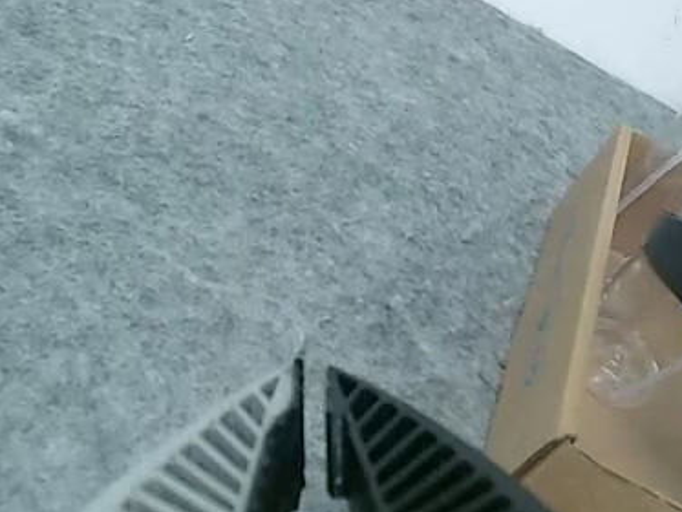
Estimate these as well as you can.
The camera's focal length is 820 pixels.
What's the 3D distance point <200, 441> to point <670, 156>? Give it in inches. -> Roughly 9.2in.
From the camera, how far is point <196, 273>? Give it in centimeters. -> Looks like 22.9cm.
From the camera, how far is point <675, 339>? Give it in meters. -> About 0.291m.
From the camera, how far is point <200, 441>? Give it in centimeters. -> 11.4cm.
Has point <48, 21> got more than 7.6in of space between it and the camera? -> yes
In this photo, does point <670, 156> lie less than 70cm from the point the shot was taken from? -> yes
